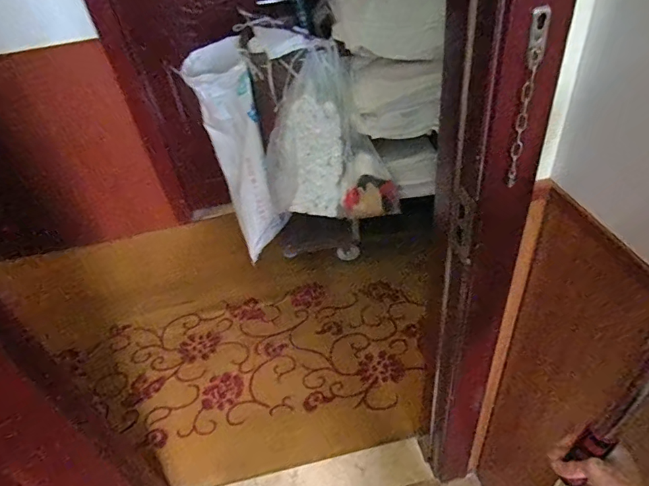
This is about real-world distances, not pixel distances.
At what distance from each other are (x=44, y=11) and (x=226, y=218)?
1.060 metres

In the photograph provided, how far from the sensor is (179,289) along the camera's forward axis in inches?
76.73

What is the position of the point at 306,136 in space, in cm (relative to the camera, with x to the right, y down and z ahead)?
(-5.9, -35.3, 147.2)

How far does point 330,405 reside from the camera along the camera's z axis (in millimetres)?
1551

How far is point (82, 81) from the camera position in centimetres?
189.6

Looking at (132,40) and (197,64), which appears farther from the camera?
(132,40)

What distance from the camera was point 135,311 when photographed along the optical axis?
1.883 metres

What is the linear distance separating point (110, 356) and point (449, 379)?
4.618ft

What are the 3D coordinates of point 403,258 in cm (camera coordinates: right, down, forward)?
(33.5, 6.5, 189.1)

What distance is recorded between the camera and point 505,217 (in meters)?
0.676

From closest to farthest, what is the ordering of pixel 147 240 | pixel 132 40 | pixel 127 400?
pixel 127 400 → pixel 132 40 → pixel 147 240

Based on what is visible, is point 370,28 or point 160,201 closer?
point 370,28

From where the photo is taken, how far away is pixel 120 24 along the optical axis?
178.2 centimetres

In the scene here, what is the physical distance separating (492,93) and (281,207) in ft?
3.870

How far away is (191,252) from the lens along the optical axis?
2.023m

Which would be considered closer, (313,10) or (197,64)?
(197,64)

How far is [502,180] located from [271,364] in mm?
1251

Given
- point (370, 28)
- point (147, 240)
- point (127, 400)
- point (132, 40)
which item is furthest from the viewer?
point (147, 240)

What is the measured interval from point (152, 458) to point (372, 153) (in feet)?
4.075

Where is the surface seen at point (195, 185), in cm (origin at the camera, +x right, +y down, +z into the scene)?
(-65.0, -28.8, 221.2)

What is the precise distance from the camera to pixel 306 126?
1443mm

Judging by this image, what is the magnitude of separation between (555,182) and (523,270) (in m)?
0.176

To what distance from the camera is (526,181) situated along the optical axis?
61.9 centimetres
